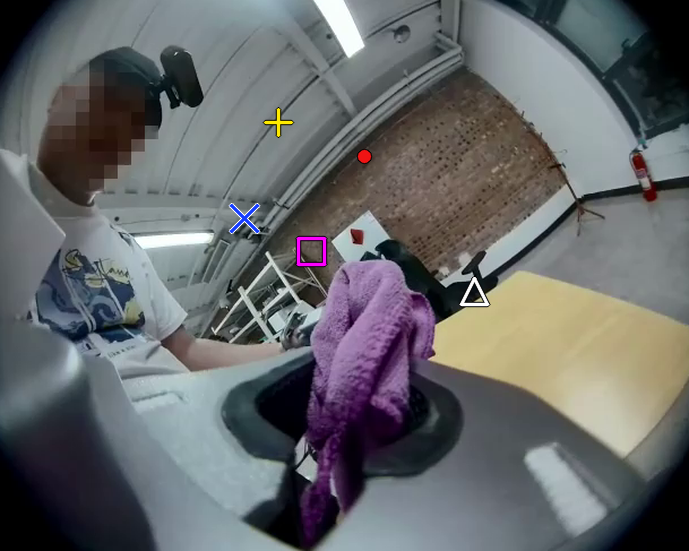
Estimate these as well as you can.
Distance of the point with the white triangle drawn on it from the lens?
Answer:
1.0 metres
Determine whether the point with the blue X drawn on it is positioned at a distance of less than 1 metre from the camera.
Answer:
nope
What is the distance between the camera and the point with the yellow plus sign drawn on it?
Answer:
1.4 metres
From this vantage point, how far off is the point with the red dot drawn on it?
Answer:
2.0 metres
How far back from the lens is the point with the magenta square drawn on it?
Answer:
2.6 metres
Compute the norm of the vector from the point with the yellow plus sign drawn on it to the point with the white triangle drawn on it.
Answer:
2.4 metres
